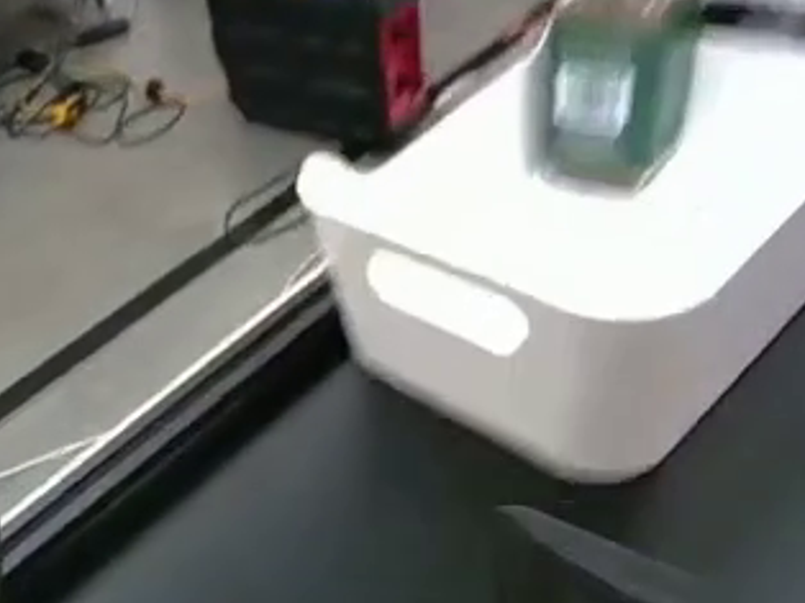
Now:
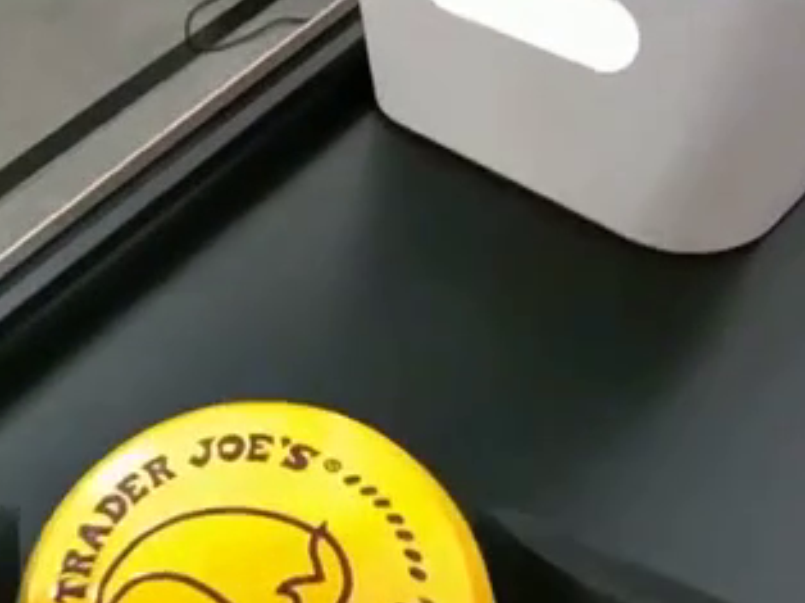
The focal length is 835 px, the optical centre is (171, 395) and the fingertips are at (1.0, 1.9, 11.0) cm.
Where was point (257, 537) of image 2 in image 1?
out of view
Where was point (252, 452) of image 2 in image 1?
out of view
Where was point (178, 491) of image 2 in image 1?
out of view
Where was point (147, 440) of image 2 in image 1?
out of view
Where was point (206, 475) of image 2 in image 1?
out of view
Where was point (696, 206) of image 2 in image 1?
[592, 453]
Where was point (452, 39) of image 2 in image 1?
[396, 320]
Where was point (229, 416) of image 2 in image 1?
out of view
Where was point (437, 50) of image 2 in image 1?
[388, 325]
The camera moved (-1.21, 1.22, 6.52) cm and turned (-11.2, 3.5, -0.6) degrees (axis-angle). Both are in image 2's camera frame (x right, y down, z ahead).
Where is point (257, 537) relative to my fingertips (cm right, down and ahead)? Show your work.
Same point in image 1: out of view, so can't triangulate
Estimated depth ≈ 8.5 cm
Right of the camera = (x − centre x) × depth ÷ focal length = (257 − 171) × 8.5 ÷ 835 = 0.9 cm
Down from the camera = (y − centre y) × depth ÷ focal length = (537 − 395) × 8.5 ÷ 835 = 1.4 cm
Offset = (right, down, depth) − fingertips = (0.9, 1.4, 8.5) − (1.0, 1.9, 11.0) = (-0.1, -0.5, -2.5) cm
If I closed now, would that point be between the fingertips? maybe
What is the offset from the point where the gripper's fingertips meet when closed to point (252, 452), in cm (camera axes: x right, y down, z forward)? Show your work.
Same point in image 1: out of view, so can't triangulate
Estimated depth ≈ 9.1 cm
Right of the camera = (x − centre x) × depth ÷ focal length = (252 − 171) × 9.1 ÷ 835 = 0.9 cm
Down from the camera = (y − centre y) × depth ÷ focal length = (452 − 395) × 9.1 ÷ 835 = 0.6 cm
Offset = (right, down, depth) − fingertips = (0.9, 0.6, 9.1) − (1.0, 1.9, 11.0) = (-0.1, -1.3, -1.9) cm
If I closed now, would that point be between the fingertips? no
